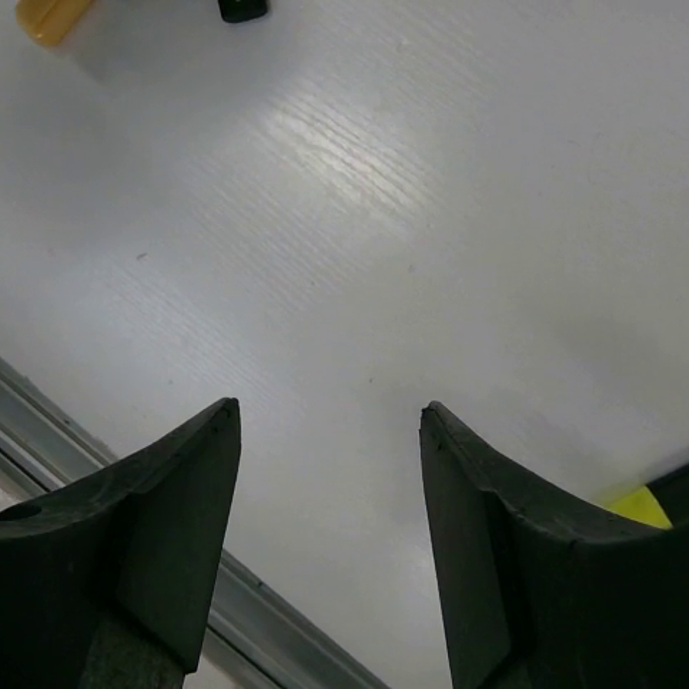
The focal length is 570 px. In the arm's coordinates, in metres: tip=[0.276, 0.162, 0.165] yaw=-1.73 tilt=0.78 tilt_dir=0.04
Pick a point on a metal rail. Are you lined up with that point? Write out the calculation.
Metal rail: pixel (261, 642)
Where the gripper would land if lowered vertically: (395, 346)
Offset right in the picture ≈ -0.082 m
Offset up in the picture ≈ -0.184 m
Picture right, in the arm's axes = (cos(yaw), sin(yaw)) = (cos(-1.73), sin(-1.73)) = (-0.159, -0.987)
Picture up, in the arm's axes = (-sin(yaw), cos(yaw)) = (0.987, -0.159)
Move = offset right × picture right + offset up × picture up = -0.082 × (-0.159, -0.987) + (-0.184) × (0.987, -0.159) = (-0.169, 0.110) m
Goal = tip + move = (0.276, 0.162) + (-0.169, 0.110) = (0.107, 0.272) m
Length of the move = √((-0.169)² + 0.110²) = 0.202 m
Lined up (within 0.02 m)? 0.202 ≥ 0.02, so no
